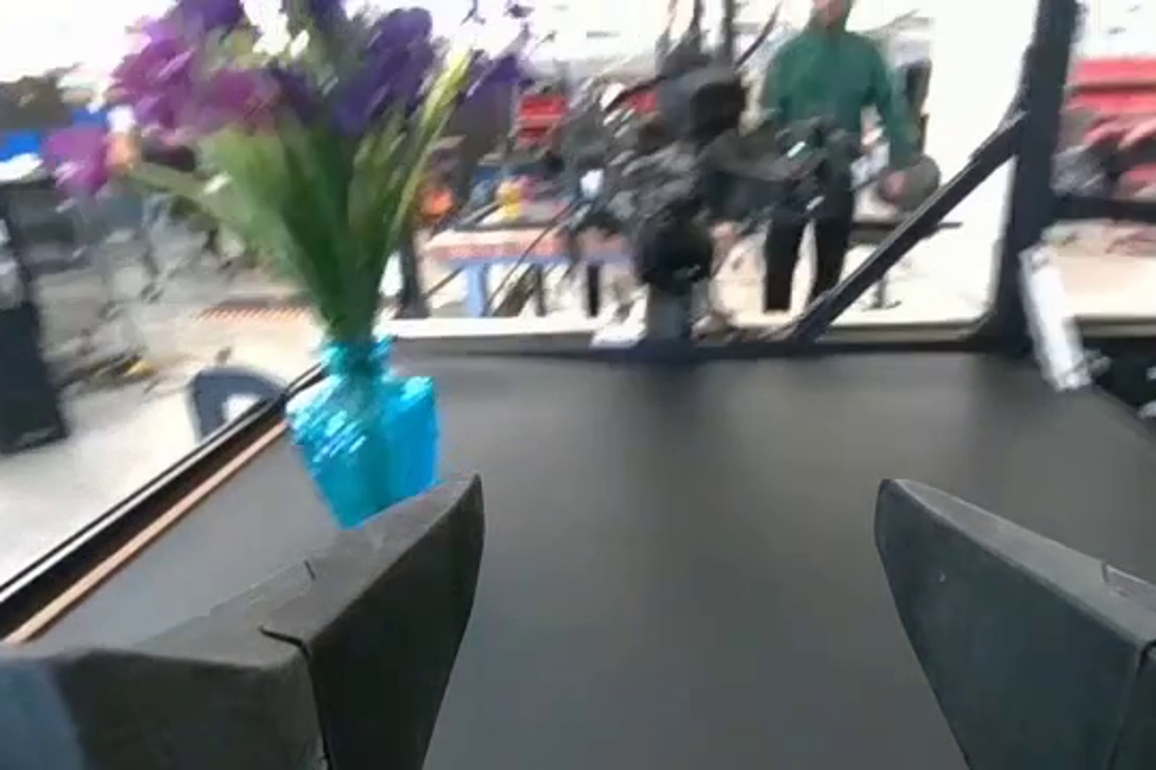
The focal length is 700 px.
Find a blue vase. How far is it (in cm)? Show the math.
Location: (360, 418)
Opposite edges: (303, 455), (431, 387)
Apparent span = √((431 - 303)² + (455 - 387)²) = 145 px
Actual span ≈ 8.8 cm
Depth = focal length · actual span / apparent span = 700 · 8.8 / 145 = 42.5 cm
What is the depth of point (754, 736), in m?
0.29
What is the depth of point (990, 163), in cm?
68.3
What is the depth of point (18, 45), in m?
3.45
